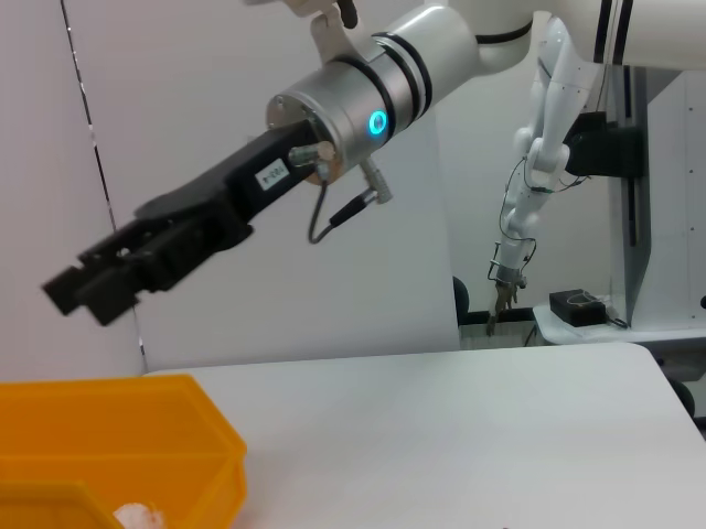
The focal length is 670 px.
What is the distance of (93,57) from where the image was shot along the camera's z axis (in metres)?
0.77

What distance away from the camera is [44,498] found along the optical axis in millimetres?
381

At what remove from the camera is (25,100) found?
2.279 ft

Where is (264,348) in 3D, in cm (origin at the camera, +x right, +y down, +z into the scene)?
(-10.2, 10.3, 84.3)

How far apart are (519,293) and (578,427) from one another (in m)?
2.15

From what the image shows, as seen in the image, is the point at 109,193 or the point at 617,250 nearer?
the point at 109,193

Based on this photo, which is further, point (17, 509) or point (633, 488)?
point (633, 488)

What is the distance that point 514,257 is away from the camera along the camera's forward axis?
1923 millimetres

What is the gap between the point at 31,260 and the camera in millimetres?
683

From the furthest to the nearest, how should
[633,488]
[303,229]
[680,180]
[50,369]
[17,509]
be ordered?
[680,180] → [303,229] → [50,369] → [633,488] → [17,509]

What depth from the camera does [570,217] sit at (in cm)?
253.6

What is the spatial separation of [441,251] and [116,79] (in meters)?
0.42

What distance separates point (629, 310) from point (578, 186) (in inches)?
27.09

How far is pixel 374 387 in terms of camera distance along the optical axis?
715 mm

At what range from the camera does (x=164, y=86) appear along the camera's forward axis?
0.77 metres

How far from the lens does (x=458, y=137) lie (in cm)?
246.6

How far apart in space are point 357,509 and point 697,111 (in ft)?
5.49

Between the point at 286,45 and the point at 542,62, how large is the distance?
1.37 metres

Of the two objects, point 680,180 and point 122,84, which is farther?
point 680,180

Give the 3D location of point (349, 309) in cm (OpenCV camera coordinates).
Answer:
(0.5, 5.1, 81.3)

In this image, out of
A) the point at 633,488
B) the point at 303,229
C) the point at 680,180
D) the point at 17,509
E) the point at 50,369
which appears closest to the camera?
the point at 17,509

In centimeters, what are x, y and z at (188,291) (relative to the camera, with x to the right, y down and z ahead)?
(-19.6, 3.0, 83.8)

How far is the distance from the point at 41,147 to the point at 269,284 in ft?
0.96
